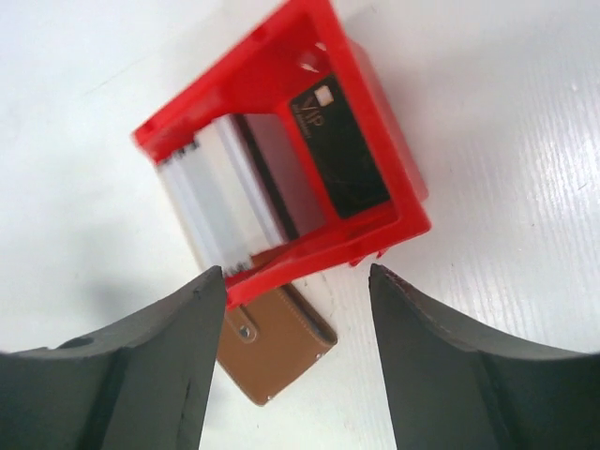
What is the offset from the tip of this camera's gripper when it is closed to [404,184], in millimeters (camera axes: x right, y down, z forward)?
(45, -36, 8)

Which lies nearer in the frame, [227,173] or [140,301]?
[227,173]

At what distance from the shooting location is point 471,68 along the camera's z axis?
0.22 metres

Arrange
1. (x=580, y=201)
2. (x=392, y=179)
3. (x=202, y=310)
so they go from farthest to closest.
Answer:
1. (x=580, y=201)
2. (x=392, y=179)
3. (x=202, y=310)

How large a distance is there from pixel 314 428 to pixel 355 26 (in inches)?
12.43

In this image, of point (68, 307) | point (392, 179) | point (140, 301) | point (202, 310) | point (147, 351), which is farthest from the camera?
point (68, 307)

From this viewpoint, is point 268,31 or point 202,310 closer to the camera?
point 202,310

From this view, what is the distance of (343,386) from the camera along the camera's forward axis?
293mm

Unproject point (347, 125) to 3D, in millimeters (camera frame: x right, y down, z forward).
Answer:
(29, -66, 236)

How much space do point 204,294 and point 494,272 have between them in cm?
19.3

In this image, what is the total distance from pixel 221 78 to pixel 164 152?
0.07 m

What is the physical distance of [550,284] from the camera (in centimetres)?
22.0

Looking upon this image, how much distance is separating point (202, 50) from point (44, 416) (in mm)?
313

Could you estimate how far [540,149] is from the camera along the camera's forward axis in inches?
8.34

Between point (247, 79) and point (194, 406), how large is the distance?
6.52 inches

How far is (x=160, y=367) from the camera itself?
0.08 m

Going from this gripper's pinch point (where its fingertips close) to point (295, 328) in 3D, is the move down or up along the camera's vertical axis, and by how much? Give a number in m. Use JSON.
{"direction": "down", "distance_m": 0.060}

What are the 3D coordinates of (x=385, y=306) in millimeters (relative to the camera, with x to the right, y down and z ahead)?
(28, 26, 124)

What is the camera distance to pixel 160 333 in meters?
0.08

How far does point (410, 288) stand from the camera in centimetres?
11.6

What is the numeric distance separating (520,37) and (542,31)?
10 millimetres

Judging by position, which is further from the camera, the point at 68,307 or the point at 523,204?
the point at 68,307

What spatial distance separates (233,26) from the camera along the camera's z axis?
0.29 metres

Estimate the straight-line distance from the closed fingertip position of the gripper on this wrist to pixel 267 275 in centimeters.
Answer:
5.1

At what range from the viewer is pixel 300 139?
25.3 cm

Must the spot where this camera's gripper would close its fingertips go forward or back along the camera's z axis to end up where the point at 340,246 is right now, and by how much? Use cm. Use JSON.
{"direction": "forward", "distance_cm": 2.5}

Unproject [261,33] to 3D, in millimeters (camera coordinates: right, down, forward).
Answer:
(-20, -94, 176)
